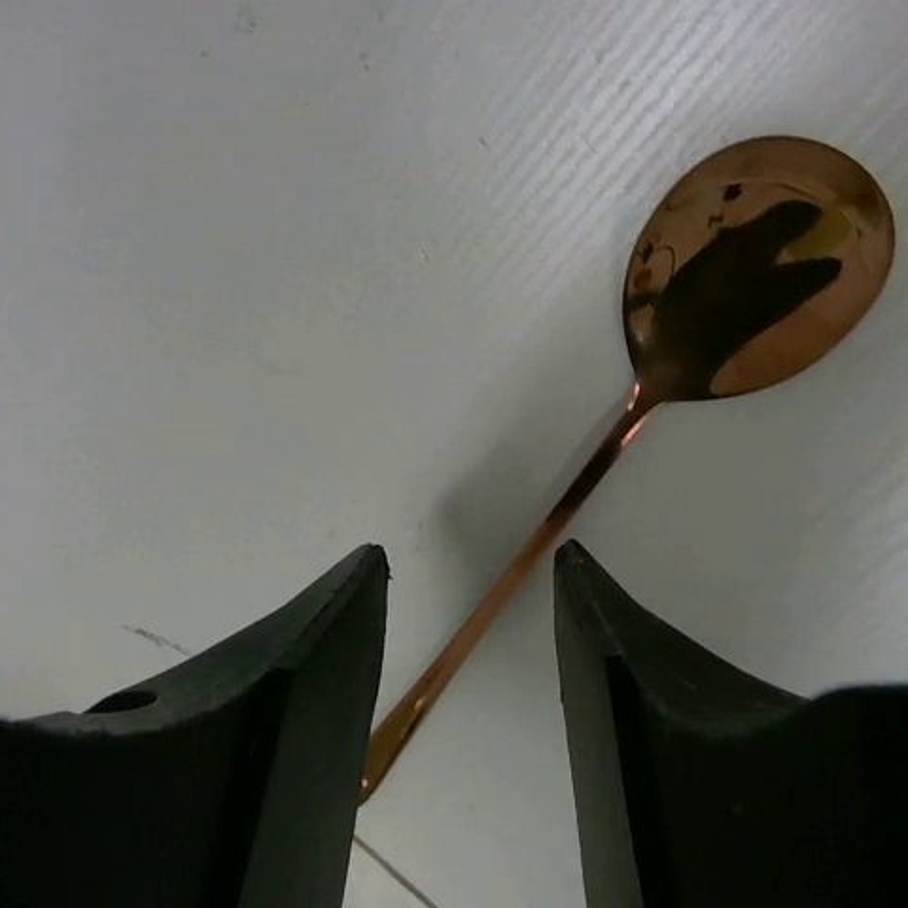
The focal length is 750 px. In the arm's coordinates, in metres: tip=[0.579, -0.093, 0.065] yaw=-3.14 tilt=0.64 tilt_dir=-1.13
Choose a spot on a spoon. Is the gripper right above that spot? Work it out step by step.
Spoon: pixel (763, 254)
Going straight down, the gripper lands at: (509, 506)
Offset right in the image ≈ 0.051 m
Offset up in the image ≈ 0.058 m
Image right, in the arm's axes = (cos(yaw), sin(yaw)) = (cos(-3.14), sin(-3.14)) = (-1.000, -0.002)
Image up, in the arm's axes = (-sin(yaw), cos(yaw)) = (0.002, -1.000)
Move = offset right · image right + offset up · image up = 0.051 · (-1.000, -0.002) + 0.058 · (0.002, -1.000) = (-0.051, -0.058) m
Target = tip + move = (0.579, -0.093) + (-0.051, -0.058) = (0.528, -0.151) m
Length of the move = √((-0.051)² + (-0.058)²) = 0.077 m
Lined up (within 0.02 m)? 0.077 ≥ 0.02, so no
